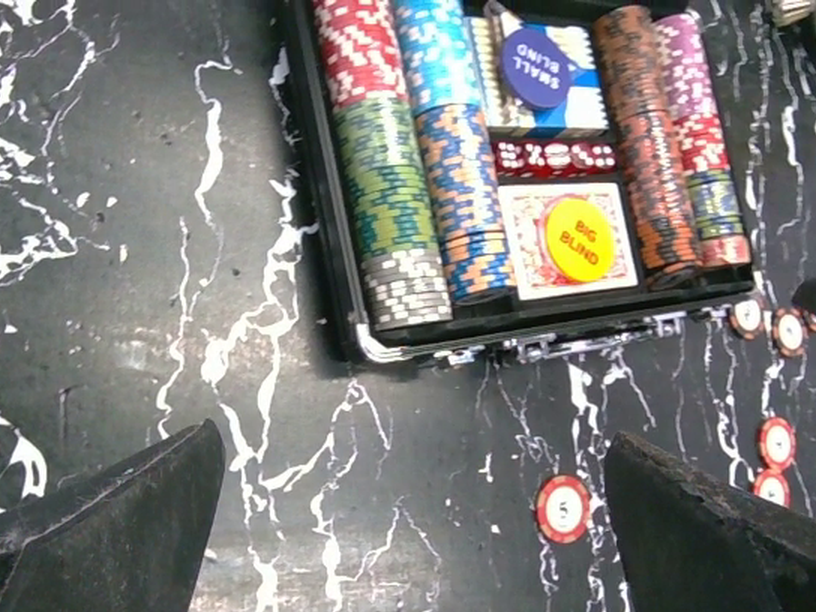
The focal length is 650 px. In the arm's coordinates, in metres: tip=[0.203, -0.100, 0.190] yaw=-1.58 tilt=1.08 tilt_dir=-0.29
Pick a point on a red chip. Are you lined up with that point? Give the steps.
Red chip: at (564, 495)
Going straight down, the gripper lands at: (236, 449)
Gap right in the picture ≈ 0.194 m
Gap up in the picture ≈ -0.026 m
Picture right, in the arm's axes = (cos(yaw), sin(yaw)) = (cos(-1.58), sin(-1.58)) = (-0.009, -1.000)
Picture up, in the arm's axes = (-sin(yaw), cos(yaw)) = (1.000, -0.009)
Move = gap right × picture right + gap up × picture up = 0.194 × (-0.009, -1.000) + (-0.026) × (1.000, -0.009) = (-0.028, -0.194) m
New position = tip + move = (0.203, -0.100) + (-0.028, -0.194) = (0.175, -0.294) m
Length of the move = √((-0.028)² + (-0.194)²) = 0.196 m
Lined up (within 0.02 m)? 0.196 ≥ 0.02, so no
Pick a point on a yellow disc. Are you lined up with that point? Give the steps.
Yellow disc: at (578, 233)
Going straight down, the gripper lands at: (236, 449)
Gap right in the picture ≈ 0.178 m
Gap up in the picture ≈ 0.124 m
Picture right, in the arm's axes = (cos(yaw), sin(yaw)) = (cos(-1.58), sin(-1.58)) = (-0.009, -1.000)
Picture up, in the arm's axes = (-sin(yaw), cos(yaw)) = (1.000, -0.009)
Move = gap right × picture right + gap up × picture up = 0.178 × (-0.009, -1.000) + 0.124 × (1.000, -0.009) = (0.122, -0.179) m
New position = tip + move = (0.203, -0.100) + (0.122, -0.179) = (0.325, -0.279) m
Length of the move = √(0.122² + (-0.179)²) = 0.217 m
Lined up (within 0.02 m)? 0.217 ≥ 0.02, so no
